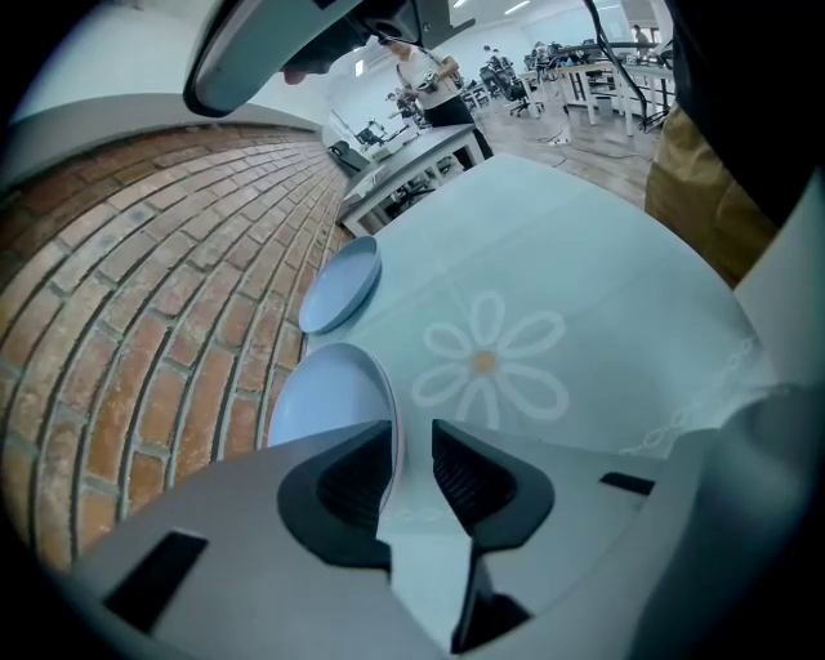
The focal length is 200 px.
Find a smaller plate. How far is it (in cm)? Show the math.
Location: (342, 286)
Endpoints: (300, 327), (378, 249)
Size in the image = √((378 − 300)² + (327 − 249)²) = 110 px
Physical size ≈ 25.1 cm
Distance from the camera = focal length × physical size / size in the image = 200 × 25.1 / 110 = 45.6 cm
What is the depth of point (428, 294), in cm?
28.4
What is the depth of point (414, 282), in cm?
31.5
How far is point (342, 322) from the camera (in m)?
0.38
